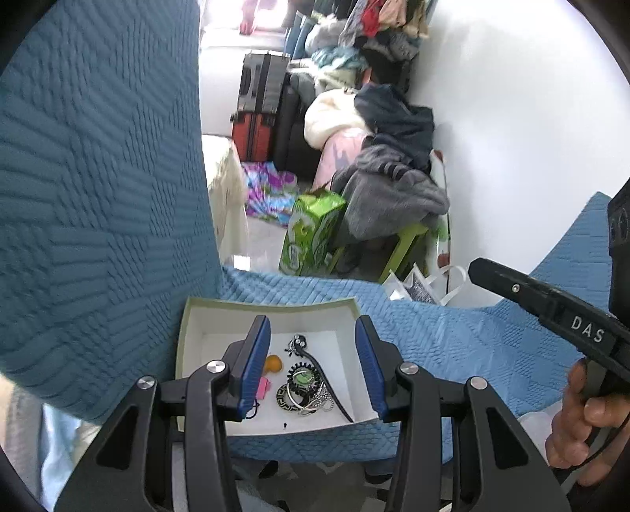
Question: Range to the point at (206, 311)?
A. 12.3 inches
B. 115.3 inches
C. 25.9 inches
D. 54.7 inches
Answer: A

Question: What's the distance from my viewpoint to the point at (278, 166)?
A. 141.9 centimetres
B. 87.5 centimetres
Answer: A

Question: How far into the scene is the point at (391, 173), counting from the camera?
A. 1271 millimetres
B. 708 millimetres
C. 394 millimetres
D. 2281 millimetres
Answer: B

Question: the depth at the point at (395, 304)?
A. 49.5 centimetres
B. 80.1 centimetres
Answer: A

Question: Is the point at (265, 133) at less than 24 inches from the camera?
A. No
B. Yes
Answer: A

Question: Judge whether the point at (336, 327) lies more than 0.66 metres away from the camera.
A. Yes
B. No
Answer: B

